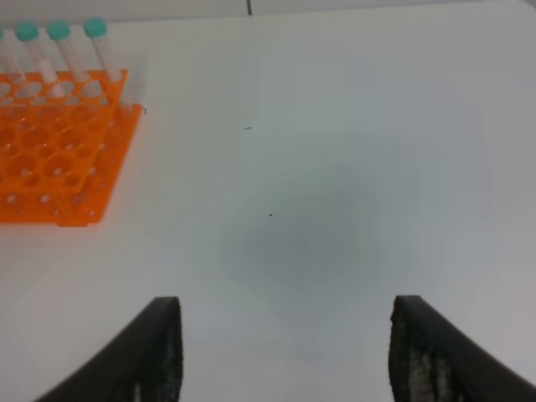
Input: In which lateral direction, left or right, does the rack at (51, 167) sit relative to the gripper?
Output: Hmm, left.
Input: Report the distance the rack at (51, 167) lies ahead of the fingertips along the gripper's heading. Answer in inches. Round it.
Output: Around 13 inches forward.
